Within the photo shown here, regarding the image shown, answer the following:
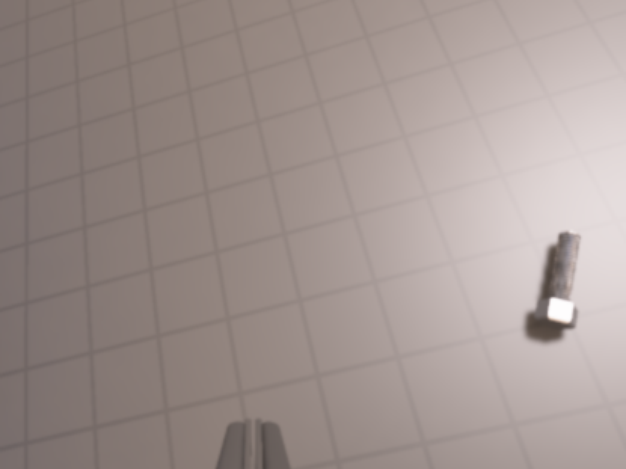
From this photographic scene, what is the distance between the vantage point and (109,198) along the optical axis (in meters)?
0.21

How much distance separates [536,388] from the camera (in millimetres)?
162

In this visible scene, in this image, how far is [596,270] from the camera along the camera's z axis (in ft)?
0.57

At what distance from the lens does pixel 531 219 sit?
18.2 cm

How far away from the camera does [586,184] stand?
0.18m

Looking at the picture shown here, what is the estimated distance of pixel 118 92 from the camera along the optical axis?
22.7 cm

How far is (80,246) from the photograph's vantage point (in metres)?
0.20

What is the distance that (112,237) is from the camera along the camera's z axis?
0.651 feet

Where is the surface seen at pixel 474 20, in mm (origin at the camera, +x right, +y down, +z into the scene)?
(61, -82, 217)
